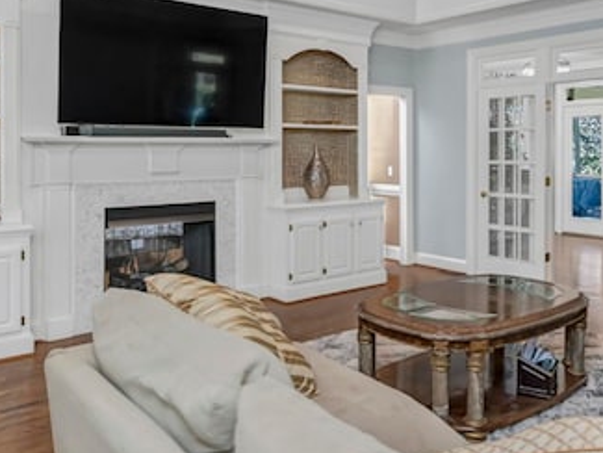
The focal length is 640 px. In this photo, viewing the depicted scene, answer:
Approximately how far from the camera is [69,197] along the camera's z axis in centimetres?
474

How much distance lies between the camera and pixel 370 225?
6285 millimetres

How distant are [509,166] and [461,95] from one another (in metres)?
0.94

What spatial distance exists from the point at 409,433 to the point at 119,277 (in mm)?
3617

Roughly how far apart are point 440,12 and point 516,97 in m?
1.14

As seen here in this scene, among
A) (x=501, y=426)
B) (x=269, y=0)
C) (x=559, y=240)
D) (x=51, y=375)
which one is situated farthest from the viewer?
(x=559, y=240)

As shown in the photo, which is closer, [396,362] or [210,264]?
[396,362]

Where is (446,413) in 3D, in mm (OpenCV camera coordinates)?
(661, 837, 2952)

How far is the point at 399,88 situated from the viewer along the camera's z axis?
7041mm

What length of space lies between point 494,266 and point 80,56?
4.41 meters

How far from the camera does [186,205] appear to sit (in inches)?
210

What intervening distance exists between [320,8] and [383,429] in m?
4.51

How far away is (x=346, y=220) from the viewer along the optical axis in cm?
611

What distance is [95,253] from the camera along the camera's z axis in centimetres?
490

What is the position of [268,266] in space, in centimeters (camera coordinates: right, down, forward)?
(-28, 34, 583)

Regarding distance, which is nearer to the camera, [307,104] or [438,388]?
[438,388]

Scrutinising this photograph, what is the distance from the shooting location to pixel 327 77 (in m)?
6.19

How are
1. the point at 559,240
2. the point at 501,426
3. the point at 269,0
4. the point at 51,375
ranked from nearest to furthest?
the point at 51,375
the point at 501,426
the point at 269,0
the point at 559,240

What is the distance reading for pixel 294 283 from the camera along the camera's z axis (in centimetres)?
578

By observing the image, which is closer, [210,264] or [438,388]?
[438,388]

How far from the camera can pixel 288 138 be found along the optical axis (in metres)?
6.01

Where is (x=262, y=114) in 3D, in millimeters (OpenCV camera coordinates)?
(-331, -983, 5585)

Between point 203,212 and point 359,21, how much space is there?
7.91 ft
